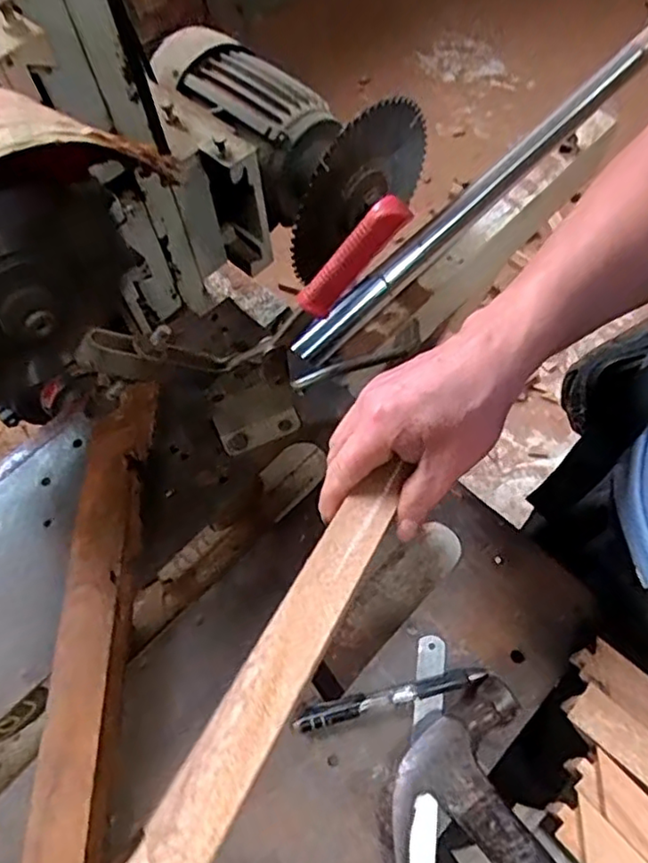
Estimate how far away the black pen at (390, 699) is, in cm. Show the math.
Edge pixels: (292, 723), (485, 670)
Real span parallel to the image plane ≈ 14.2 cm
Apparent span = √((485 - 292)² + (723 - 670)²) = 200 px
Focal length ≈ 620 px
Depth = focal length × real span / apparent span = 620 × 14.2 / 200 = 44.0 cm
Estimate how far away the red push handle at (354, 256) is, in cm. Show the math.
Edge pixels: (402, 201), (305, 311)
Real span parallel to the image plane ≈ 9.9 cm
Apparent span = √((402 - 305)² + (311 - 201)²) = 147 px
Depth = focal length × real span / apparent span = 620 × 9.9 / 147 = 41.8 cm
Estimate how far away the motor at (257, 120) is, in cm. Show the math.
Edge pixels: (165, 37), (301, 197)
Real span parallel to the image plane ≈ 27.7 cm
Apparent span = √((301 - 165)² + (197 - 37)²) = 210 px
Depth = focal length × real span / apparent span = 620 × 27.7 / 210 = 81.8 cm
